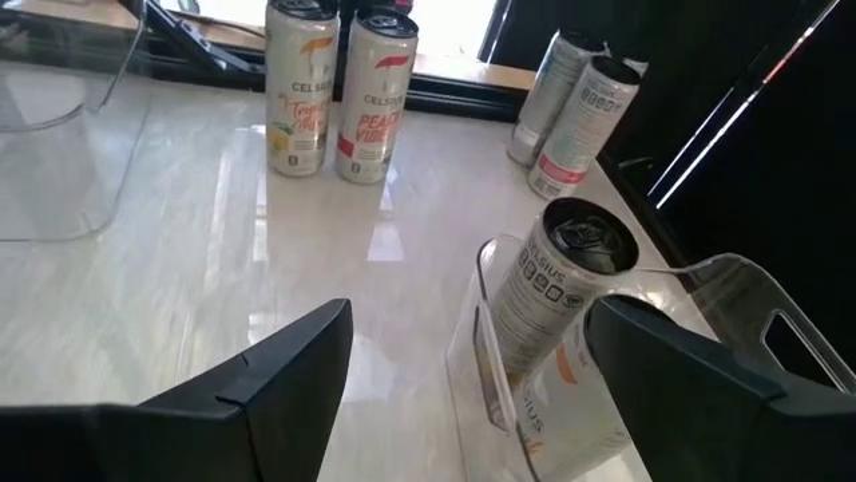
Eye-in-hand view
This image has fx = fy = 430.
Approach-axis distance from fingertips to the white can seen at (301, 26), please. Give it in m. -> 0.261 metres
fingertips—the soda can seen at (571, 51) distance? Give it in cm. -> 42.0 centimetres
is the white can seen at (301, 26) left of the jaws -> Yes
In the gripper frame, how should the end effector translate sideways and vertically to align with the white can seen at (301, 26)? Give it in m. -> 0.112 metres left and 0.094 metres up
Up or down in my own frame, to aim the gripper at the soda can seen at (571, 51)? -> Up
